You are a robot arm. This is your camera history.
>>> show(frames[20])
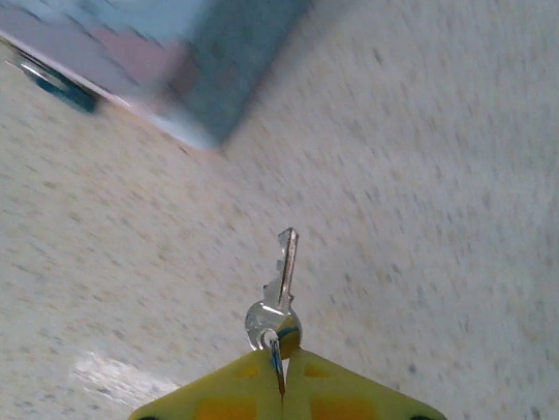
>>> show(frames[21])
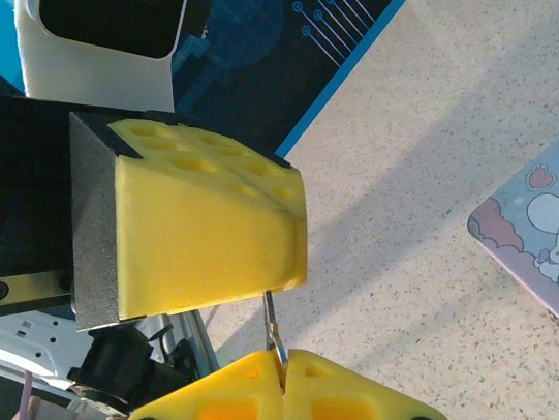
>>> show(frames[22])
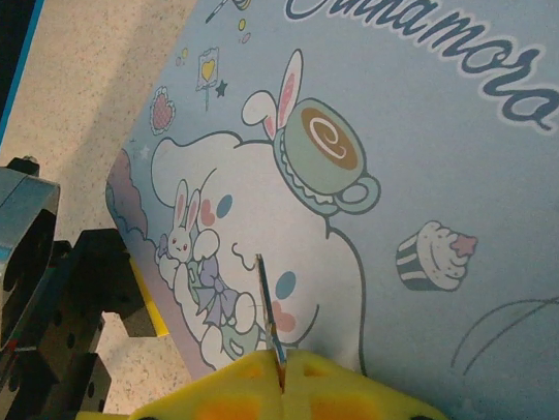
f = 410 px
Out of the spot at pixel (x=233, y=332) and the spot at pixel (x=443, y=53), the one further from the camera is the spot at pixel (x=233, y=332).
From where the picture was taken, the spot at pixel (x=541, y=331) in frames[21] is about 26 centimeters away.
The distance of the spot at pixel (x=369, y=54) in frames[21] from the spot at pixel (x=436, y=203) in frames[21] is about 42 centimeters.
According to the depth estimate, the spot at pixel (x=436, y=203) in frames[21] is 39 centimeters from the camera.
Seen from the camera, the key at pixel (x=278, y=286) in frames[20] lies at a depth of 10 centimeters.
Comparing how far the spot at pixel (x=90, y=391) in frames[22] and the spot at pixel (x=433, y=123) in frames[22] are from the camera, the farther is the spot at pixel (x=90, y=391) in frames[22].
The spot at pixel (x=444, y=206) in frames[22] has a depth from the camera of 8 centimeters.
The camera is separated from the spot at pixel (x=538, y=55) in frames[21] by 41 centimeters.
